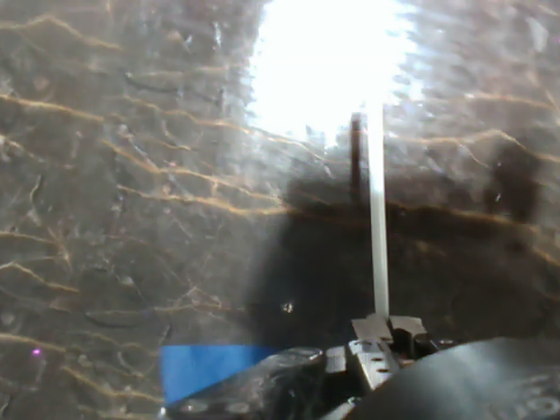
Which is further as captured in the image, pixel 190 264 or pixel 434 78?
pixel 190 264

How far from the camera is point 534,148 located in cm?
29.1

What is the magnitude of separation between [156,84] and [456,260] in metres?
0.20

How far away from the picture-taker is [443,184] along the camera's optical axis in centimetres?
29.9

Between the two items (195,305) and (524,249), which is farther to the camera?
(195,305)

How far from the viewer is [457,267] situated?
307mm

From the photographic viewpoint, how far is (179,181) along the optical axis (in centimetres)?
31.2

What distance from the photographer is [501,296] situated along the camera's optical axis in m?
0.31

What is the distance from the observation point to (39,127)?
0.31 metres

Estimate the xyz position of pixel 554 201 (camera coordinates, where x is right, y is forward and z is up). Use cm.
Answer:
(15.5, 29.5, 0.5)

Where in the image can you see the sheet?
(205, 368)

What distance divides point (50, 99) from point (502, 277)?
281 mm

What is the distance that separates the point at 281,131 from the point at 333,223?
0.201ft

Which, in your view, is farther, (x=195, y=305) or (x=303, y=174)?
(x=195, y=305)

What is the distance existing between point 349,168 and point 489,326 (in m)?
0.13

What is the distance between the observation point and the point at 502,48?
0.28 metres

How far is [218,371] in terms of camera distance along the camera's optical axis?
1.086 feet

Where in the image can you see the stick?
[378, 222]

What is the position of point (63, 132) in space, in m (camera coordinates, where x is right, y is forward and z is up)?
(-0.125, 0.312, 0.045)
